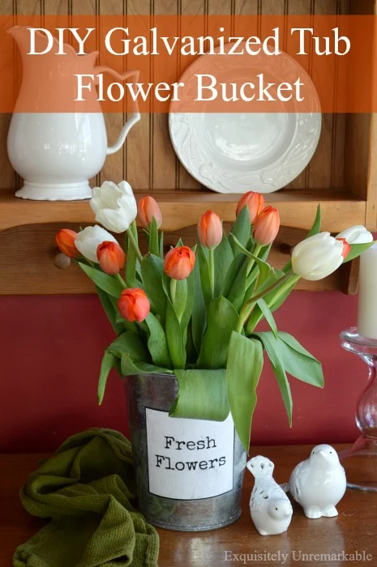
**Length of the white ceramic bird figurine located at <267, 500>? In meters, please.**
0.11m

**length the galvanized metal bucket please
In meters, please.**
0.23m

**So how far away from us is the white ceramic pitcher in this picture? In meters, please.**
1.77m

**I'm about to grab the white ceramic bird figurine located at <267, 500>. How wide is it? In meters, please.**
0.05m

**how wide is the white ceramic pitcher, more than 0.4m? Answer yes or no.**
no

